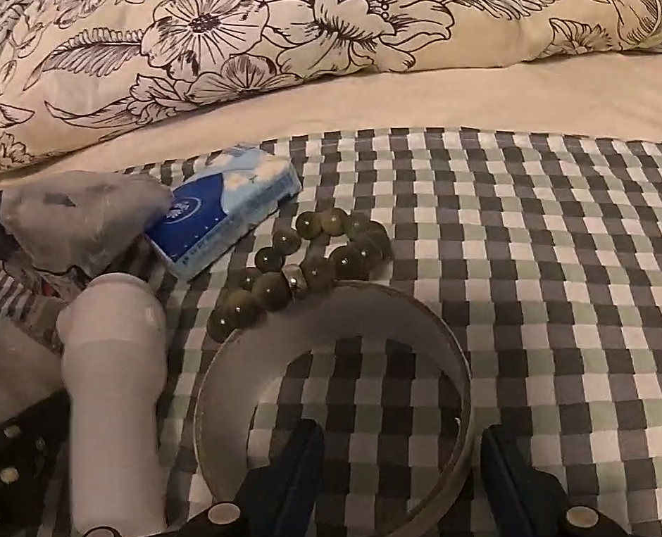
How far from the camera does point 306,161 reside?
231mm

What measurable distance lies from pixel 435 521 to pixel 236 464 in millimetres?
65

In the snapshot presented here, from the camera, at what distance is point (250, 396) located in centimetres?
14.6

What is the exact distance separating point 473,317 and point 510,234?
4.6 cm

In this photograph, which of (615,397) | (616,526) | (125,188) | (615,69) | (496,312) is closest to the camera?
(616,526)

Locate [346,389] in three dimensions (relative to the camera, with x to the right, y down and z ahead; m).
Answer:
(0.005, 0.041, 0.143)

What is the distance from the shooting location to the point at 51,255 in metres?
0.147

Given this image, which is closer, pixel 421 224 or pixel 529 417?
pixel 529 417

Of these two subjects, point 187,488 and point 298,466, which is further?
point 187,488

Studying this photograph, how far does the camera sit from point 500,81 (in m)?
0.278

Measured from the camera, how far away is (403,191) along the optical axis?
0.198 metres

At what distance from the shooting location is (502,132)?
21.5cm

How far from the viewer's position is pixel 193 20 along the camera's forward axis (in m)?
0.285

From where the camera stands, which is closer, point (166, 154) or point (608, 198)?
point (608, 198)

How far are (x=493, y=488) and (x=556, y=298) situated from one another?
8.5 centimetres

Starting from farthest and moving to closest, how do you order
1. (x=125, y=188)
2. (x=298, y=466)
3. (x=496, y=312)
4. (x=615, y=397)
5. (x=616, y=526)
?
(x=125, y=188) > (x=496, y=312) > (x=615, y=397) > (x=298, y=466) > (x=616, y=526)

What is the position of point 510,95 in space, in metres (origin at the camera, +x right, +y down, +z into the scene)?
(0.115, -0.121, 0.260)

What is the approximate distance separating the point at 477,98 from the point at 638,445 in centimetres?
23.5

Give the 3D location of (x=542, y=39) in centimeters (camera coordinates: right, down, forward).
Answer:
(15.4, -18.6, 27.6)

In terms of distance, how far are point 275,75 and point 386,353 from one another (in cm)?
25.0

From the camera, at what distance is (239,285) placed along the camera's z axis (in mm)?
186

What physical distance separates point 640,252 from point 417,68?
0.228 meters

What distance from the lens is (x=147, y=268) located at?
0.212 m
